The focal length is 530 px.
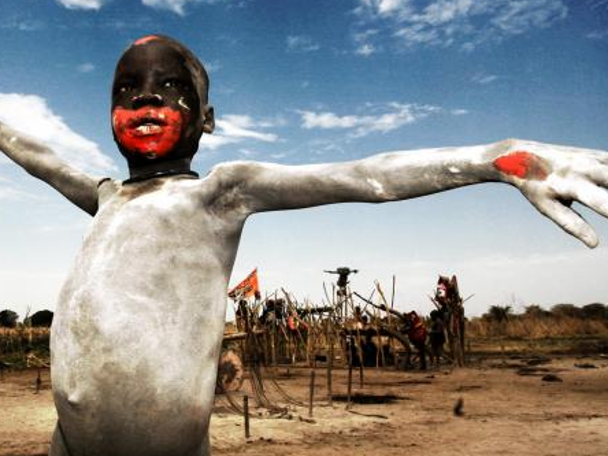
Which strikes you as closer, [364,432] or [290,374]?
[364,432]

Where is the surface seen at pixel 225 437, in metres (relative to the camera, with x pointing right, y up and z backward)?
(-1.14, -3.01, -7.64)

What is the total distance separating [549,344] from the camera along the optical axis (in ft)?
88.7

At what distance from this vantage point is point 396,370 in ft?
58.5

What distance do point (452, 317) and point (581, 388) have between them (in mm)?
6563

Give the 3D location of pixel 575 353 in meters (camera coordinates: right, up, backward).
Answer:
(10.74, -4.98, -22.07)

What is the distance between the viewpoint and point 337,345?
2026cm

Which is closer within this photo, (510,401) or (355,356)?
(510,401)

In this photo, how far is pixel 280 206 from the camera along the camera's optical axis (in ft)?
6.20

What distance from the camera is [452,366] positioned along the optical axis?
718 inches

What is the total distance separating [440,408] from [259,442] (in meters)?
4.32

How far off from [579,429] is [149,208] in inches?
332

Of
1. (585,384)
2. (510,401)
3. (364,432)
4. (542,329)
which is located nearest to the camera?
(364,432)

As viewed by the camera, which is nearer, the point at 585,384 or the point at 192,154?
the point at 192,154

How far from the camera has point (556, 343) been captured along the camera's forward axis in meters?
27.6

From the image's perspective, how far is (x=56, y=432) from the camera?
185cm

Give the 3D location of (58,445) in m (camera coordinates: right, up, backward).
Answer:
(-0.87, -0.77, -1.83)

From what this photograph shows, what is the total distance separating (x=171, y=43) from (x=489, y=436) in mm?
7609

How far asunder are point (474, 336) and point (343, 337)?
19945mm

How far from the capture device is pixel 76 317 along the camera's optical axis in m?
1.72

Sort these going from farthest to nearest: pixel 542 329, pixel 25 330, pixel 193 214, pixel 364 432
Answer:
1. pixel 542 329
2. pixel 25 330
3. pixel 364 432
4. pixel 193 214

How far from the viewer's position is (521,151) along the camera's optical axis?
1591mm

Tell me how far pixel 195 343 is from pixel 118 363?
24cm
